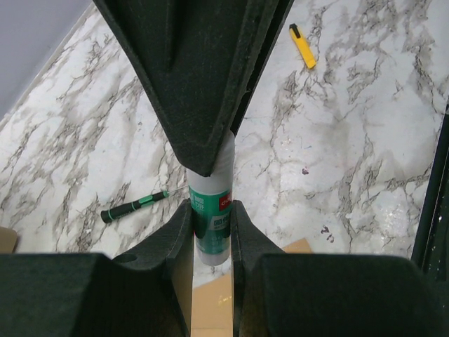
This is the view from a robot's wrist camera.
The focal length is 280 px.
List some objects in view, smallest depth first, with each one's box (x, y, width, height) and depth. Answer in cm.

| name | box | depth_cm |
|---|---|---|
| green and black screwdriver | [100, 185, 87, 38] | 38.7 |
| brown cardboard piece | [0, 227, 18, 26] | 40.1 |
| yellow utility knife | [289, 24, 27, 45] | 44.4 |

